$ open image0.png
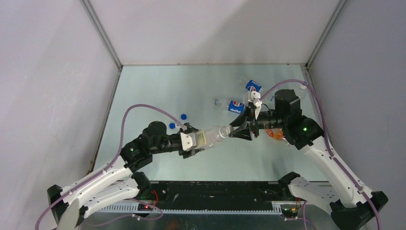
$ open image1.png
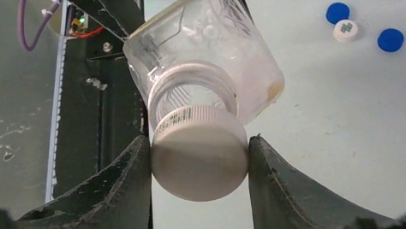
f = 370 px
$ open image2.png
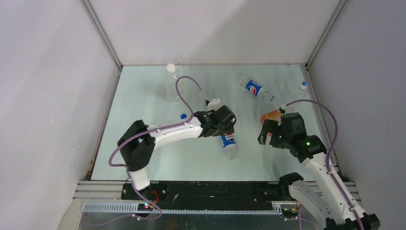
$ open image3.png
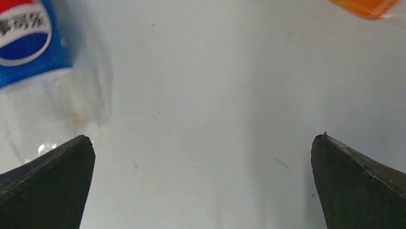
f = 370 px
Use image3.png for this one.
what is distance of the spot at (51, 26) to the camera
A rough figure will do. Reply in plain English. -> It's 10 inches away.
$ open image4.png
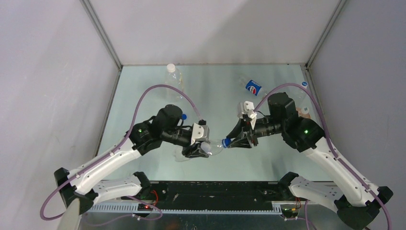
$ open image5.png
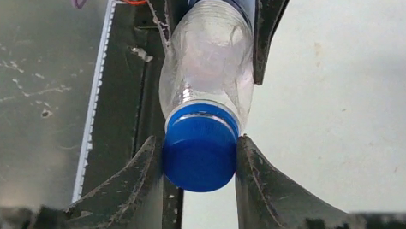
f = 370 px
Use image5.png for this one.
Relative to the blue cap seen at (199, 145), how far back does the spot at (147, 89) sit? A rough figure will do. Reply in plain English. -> 14 inches.
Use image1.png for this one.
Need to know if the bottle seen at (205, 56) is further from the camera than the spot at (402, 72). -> no
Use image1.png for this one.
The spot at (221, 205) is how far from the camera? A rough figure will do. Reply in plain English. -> It's roughly 17 inches from the lens.
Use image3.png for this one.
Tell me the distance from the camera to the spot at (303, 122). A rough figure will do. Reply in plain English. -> About 10 inches.
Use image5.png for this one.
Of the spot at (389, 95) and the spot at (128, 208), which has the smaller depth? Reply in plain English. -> The spot at (128, 208) sits closer.
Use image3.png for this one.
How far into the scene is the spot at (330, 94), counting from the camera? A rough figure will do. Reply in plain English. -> Its depth is about 10 inches.
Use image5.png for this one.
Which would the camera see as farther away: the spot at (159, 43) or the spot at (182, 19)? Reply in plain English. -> The spot at (159, 43) sits farther back.
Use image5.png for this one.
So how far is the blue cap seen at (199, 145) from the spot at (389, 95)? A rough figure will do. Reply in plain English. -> Around 16 inches.
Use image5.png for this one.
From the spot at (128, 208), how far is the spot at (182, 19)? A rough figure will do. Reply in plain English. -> Best guess: 6 inches.
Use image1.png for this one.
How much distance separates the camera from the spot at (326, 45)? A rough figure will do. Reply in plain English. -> Maybe 19 inches.
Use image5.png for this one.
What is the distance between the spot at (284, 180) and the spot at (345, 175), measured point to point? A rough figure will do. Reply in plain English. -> roughly 14 inches
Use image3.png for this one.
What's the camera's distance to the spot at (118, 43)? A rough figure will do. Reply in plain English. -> Around 11 inches.
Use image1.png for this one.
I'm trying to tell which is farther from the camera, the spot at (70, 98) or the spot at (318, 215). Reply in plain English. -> The spot at (70, 98), it's more distant.
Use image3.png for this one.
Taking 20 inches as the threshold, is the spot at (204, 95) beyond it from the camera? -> no
